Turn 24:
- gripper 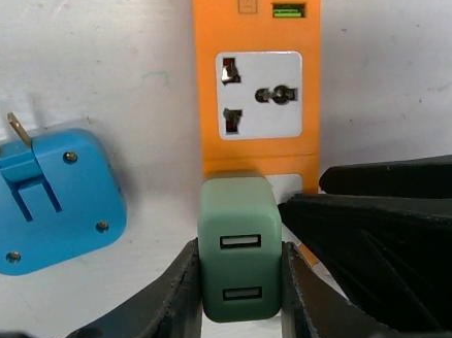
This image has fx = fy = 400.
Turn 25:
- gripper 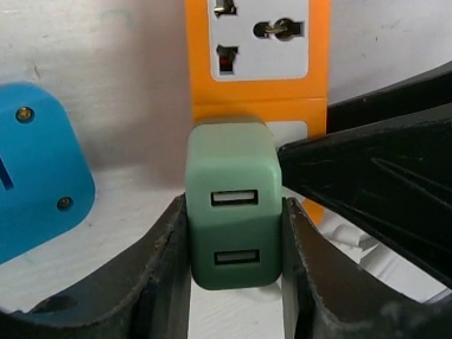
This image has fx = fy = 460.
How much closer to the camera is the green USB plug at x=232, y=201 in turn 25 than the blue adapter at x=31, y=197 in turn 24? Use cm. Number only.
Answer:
4.8
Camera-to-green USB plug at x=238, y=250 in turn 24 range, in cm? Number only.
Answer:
12.3
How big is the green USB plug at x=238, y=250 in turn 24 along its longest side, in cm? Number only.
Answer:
5.1
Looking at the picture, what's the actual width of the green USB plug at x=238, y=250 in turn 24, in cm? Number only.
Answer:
2.5
